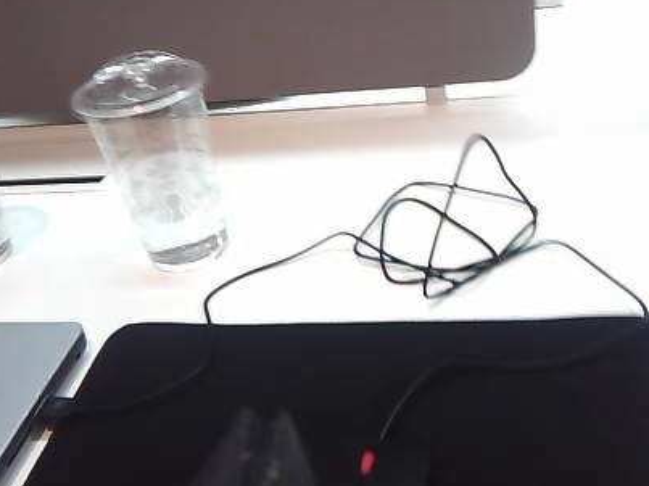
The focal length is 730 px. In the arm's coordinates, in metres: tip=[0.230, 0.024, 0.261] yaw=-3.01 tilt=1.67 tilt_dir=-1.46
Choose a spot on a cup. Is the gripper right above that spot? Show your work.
Cup: pixel (142, 105)
Where the gripper would land: below the picture
Offset right in the picture ≈ -0.140 m
Offset up in the picture ≈ 0.383 m
Picture right, in the arm's axes = (cos(yaw), sin(yaw)) = (cos(-3.01), sin(-3.01)) = (-0.991, -0.131)
Picture up, in the arm's axes = (-sin(yaw), cos(yaw)) = (0.131, -0.991)
Move = offset right * picture right + offset up * picture up = -0.140 * (-0.991, -0.131) + 0.383 * (0.131, -0.991) = (0.189, -0.361) m
New position = tip + move = (0.230, 0.024) + (0.189, -0.361) = (0.419, -0.337) m
Length of the move = sqrt(0.189^2 + (-0.361)^2) = 0.407 m
Lined up (within 0.02 m)? 0.407 >= 0.02, so no
